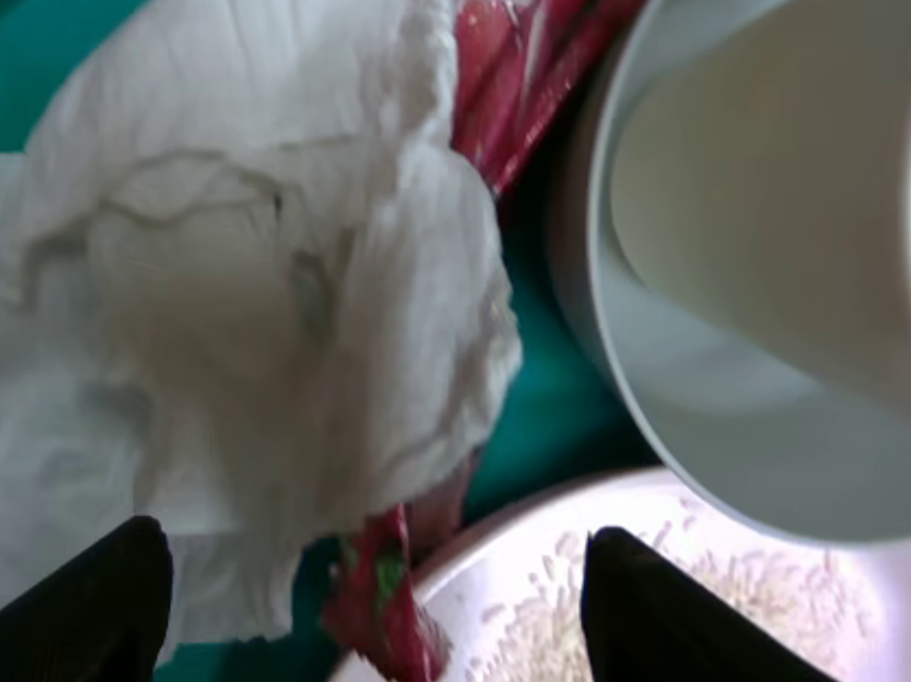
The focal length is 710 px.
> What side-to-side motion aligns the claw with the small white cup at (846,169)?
That's 2.0 in right.
